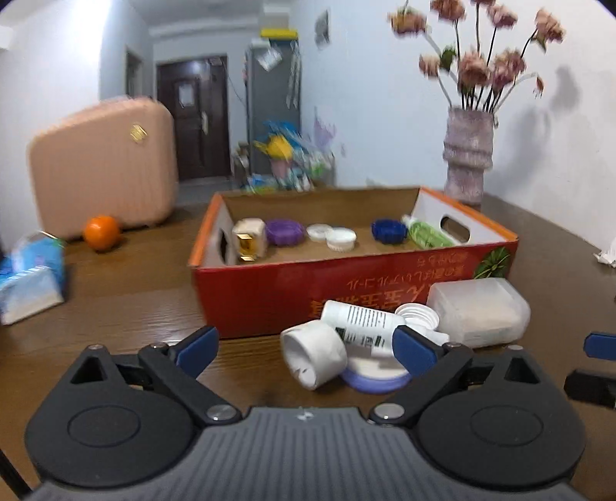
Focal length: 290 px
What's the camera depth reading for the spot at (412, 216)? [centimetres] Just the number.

46.8

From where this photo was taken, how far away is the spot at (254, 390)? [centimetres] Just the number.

18.8

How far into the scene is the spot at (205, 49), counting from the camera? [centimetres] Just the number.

348.2

